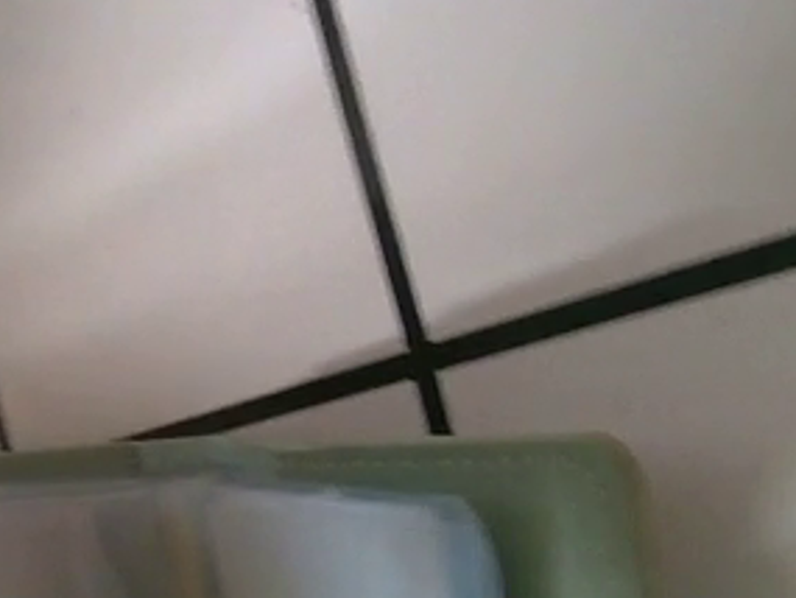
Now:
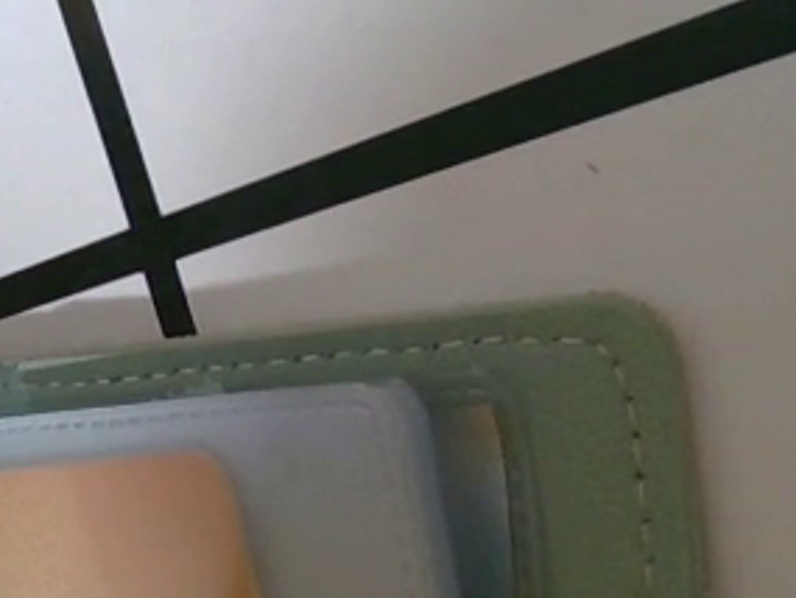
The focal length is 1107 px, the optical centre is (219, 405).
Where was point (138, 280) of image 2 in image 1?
[408, 385]
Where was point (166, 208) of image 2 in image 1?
[434, 338]
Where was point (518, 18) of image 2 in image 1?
[669, 229]
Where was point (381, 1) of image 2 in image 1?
[582, 215]
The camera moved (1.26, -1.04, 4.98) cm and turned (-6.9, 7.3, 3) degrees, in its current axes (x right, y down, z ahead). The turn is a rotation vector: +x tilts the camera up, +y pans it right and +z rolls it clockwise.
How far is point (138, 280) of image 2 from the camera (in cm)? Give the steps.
Same point in image 1: (408, 385)
Lens distortion: small
Without the rotation = (408, 385) rotated by (6.9, -7.3, -3) degrees = (261, 246)
Shift in x = 261 − 138 = 123 px
Pixels from centre = 261 − 219 = 42 px
Depth = (focal length × move right − pixels from centre × move ahead) / shift = (1107 × 1.26 − 42 × 4.98) / 123 = (1394.82 − 209.16) / 123 = 1185.66 / 123 = 9.6 cm
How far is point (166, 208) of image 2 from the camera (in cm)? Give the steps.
Same point in image 1: (434, 338)
Lens distortion: small
Without the rotation = (434, 338) rotated by (6.9, -7.3, -3) degrees = (285, 197)
Shift in x = 285 − 166 = 119 px
Pixels from centre = 285 − 219 = 66 px
Depth = (focal length × move right − pixels from centre × move ahead) / shift = (1107 × 1.26 − 66 × 4.98) / 119 = (1394.82 − 328.68) / 119 = 1066.14 / 119 = 9.0 cm
